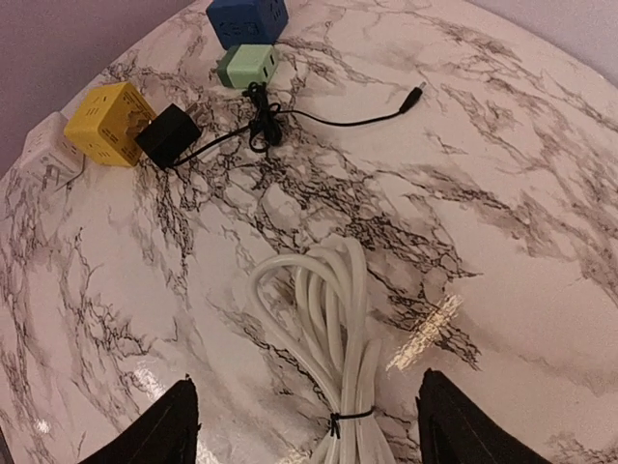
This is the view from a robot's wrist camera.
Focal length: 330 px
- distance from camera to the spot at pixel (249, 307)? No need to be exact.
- Roughly 21 centimeters from the viewpoint.
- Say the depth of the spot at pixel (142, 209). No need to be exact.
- Approximately 26 centimeters.
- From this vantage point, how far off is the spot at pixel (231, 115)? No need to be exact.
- It's about 28 centimeters away.
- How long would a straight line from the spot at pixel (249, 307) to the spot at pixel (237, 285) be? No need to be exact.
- roughly 2 centimeters
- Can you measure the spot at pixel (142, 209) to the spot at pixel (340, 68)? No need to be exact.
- Around 21 centimeters.
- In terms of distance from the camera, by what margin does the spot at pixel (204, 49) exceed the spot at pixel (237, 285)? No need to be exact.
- Around 12 centimeters deeper.
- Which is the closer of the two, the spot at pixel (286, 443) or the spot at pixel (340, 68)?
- Going with the spot at pixel (286, 443).
